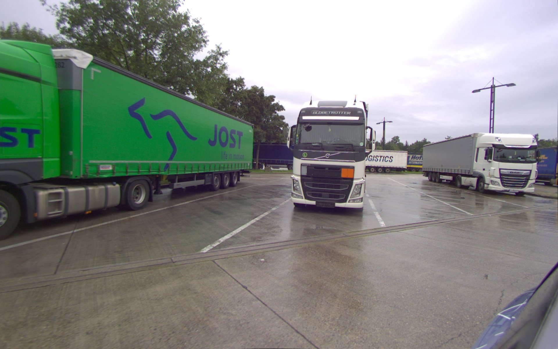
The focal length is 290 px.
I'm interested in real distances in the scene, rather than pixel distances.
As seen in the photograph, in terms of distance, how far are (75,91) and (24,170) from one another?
6.87 ft

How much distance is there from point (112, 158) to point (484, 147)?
22.0 m

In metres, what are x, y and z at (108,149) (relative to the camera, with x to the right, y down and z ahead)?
(-4.46, -0.56, 7.70)

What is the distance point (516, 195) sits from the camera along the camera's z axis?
17.6 metres

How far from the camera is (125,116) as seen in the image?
8.21 metres

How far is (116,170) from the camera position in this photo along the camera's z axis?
8.00 m

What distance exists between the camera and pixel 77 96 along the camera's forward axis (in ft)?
22.4

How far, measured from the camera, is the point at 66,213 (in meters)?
6.69

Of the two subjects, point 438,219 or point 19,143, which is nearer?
point 19,143

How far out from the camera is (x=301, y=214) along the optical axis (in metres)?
9.05

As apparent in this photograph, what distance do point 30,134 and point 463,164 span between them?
25.9 m

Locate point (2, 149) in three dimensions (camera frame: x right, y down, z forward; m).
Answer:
(-5.12, -0.40, 5.42)

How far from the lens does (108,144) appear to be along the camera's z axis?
7.70 m

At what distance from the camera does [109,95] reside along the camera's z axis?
763cm

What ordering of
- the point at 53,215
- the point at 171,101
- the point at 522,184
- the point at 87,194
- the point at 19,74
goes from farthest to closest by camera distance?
the point at 522,184 → the point at 171,101 → the point at 87,194 → the point at 53,215 → the point at 19,74

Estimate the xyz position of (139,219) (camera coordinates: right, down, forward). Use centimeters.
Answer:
(-359, 122, 762)

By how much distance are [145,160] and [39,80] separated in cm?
352

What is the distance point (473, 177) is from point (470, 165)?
93cm

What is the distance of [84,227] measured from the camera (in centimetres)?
661

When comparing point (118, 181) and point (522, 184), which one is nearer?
point (118, 181)

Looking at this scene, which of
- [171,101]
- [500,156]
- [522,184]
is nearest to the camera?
[171,101]

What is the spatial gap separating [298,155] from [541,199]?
594 inches

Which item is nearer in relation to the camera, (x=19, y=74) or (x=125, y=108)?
(x=19, y=74)
